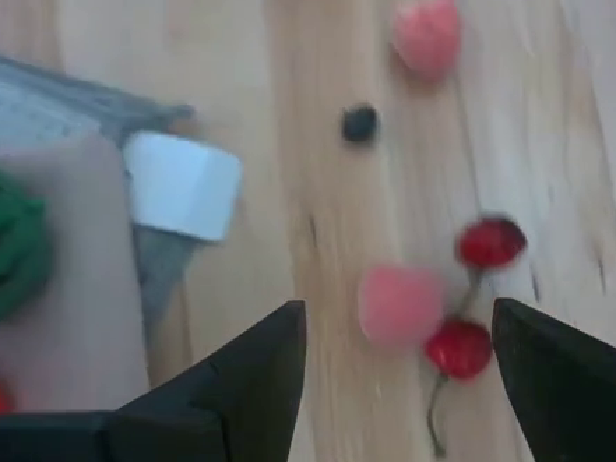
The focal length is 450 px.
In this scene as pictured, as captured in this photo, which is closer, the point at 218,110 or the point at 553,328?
the point at 553,328

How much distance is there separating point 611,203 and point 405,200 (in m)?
0.08

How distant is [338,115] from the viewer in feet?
0.61

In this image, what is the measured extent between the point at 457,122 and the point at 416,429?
12.3cm

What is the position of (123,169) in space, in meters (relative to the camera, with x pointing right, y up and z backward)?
(-0.066, 0.022, -0.173)

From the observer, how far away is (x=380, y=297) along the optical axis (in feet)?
0.51

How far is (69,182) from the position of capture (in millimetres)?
163

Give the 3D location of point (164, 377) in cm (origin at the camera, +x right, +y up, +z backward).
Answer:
(-5.6, -5.8, -18.4)

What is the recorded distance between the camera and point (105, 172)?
0.544 ft

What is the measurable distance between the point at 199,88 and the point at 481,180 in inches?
4.83

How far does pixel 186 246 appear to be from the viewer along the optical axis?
0.19 meters

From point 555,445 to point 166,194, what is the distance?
150 millimetres

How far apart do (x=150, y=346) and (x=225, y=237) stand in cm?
5.2

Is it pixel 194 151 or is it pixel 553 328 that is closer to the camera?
pixel 553 328

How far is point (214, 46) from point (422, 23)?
0.09 meters

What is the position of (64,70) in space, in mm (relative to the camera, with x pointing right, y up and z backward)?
(-102, 68, -204)

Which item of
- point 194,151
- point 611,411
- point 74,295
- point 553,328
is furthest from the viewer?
point 194,151

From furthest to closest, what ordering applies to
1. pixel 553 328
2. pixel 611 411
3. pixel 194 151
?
pixel 194 151 > pixel 553 328 > pixel 611 411

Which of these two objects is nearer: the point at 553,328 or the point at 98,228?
the point at 553,328

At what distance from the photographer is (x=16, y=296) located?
0.14 metres

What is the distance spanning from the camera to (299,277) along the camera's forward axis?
0.18 meters

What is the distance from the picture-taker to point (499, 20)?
18.2 cm

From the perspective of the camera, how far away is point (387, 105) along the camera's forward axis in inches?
7.25
